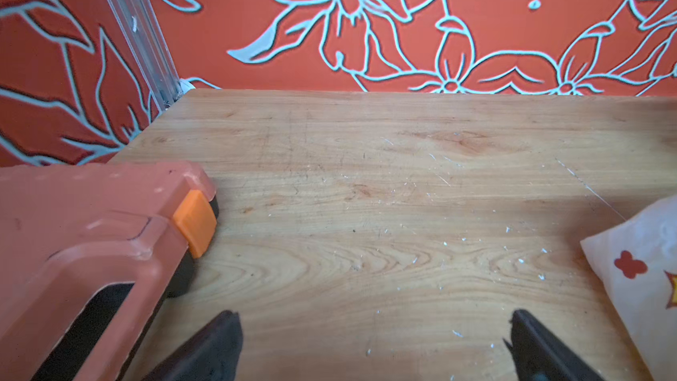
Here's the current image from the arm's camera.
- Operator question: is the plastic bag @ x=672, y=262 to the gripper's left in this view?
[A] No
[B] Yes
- A
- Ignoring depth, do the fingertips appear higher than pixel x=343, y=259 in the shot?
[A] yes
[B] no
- B
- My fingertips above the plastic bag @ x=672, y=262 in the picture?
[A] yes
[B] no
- B
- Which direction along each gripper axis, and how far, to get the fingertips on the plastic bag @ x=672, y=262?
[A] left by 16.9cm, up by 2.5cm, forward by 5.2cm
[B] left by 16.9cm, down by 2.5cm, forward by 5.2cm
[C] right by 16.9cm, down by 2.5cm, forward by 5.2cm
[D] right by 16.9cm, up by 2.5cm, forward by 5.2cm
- C
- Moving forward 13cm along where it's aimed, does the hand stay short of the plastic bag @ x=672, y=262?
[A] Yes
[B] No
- B
